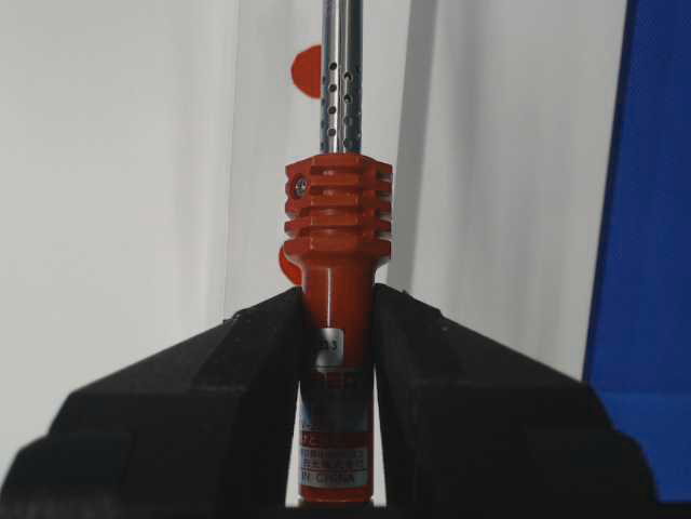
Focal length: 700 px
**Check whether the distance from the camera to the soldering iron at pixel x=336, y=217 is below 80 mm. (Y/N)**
N

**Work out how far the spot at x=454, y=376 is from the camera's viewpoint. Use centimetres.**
8.9 cm

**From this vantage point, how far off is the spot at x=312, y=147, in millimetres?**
244 mm

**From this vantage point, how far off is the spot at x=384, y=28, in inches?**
9.4 in

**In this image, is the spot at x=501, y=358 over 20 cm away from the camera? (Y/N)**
N

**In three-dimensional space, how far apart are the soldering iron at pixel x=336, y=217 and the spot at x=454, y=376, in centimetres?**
6.4 cm

